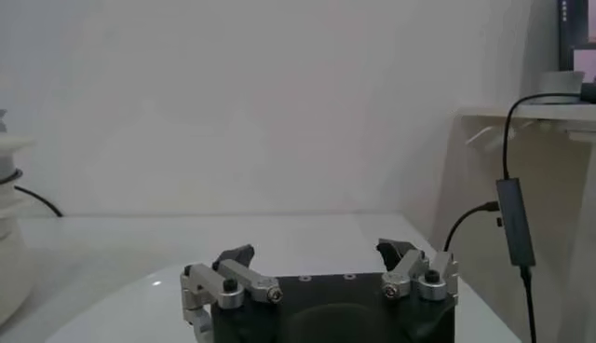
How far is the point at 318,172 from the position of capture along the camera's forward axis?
63.2cm

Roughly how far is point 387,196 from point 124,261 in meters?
0.494

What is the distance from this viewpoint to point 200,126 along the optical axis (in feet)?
1.988

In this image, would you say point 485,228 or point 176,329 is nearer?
point 176,329

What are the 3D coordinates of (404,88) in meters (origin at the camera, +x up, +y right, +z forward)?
(0.171, 0.199, 0.587)

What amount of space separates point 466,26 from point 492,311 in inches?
19.30

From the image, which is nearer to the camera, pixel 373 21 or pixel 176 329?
pixel 176 329

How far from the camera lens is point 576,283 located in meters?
0.478

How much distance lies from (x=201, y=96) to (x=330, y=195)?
1.060 ft

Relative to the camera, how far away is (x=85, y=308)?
348mm

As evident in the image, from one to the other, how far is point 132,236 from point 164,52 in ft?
1.128

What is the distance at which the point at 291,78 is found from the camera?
1.910 feet

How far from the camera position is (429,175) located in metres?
0.632

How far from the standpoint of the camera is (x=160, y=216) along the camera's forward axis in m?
0.654

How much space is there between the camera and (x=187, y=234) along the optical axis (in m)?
0.560

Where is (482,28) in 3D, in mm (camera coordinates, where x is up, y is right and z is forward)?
(274, 335, 558)

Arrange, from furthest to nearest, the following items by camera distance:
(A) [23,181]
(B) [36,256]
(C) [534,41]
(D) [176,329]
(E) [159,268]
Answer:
1. (A) [23,181]
2. (C) [534,41]
3. (B) [36,256]
4. (E) [159,268]
5. (D) [176,329]

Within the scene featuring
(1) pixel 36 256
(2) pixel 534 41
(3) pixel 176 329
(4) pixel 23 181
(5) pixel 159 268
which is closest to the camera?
(3) pixel 176 329

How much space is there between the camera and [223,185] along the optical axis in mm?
639

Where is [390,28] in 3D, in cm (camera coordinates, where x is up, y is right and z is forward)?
(27.3, 16.5, 55.9)

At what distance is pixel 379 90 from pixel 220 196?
38.5 centimetres

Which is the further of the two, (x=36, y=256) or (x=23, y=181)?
(x=23, y=181)

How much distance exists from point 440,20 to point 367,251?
0.437 metres
